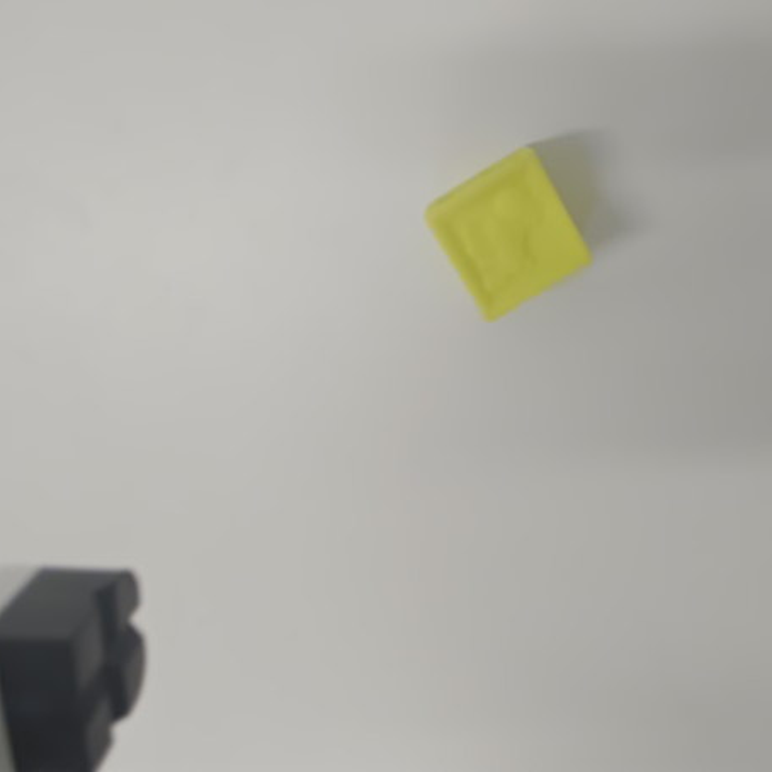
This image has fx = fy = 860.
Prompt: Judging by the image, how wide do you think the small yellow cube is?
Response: 52 millimetres

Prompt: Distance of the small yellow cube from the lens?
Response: 364 millimetres

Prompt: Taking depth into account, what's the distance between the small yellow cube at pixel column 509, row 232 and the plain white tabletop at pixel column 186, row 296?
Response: 170 millimetres

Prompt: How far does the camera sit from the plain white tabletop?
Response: 425 millimetres

